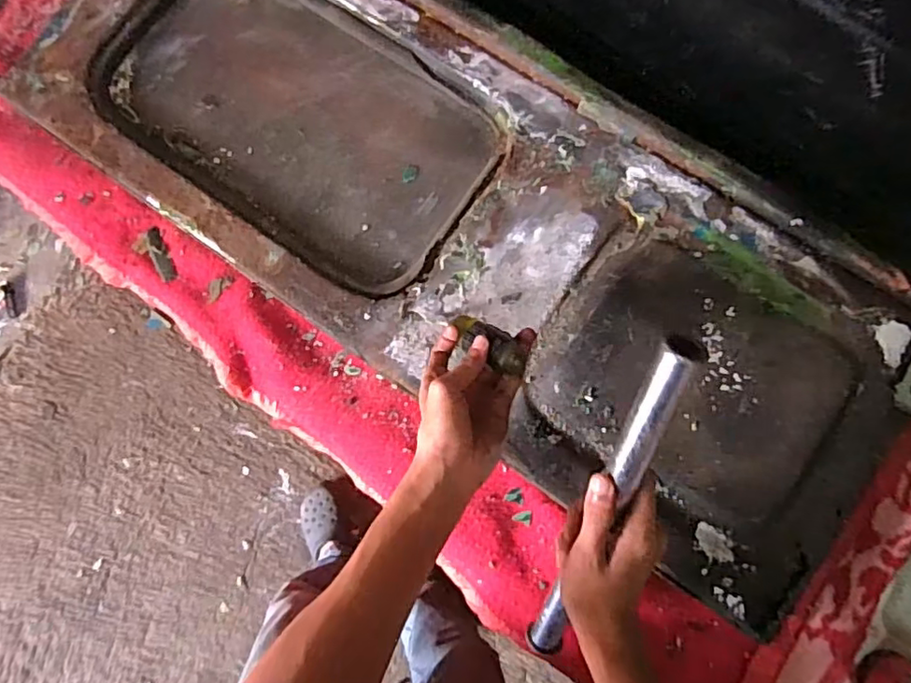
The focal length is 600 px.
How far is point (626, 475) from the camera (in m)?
0.439
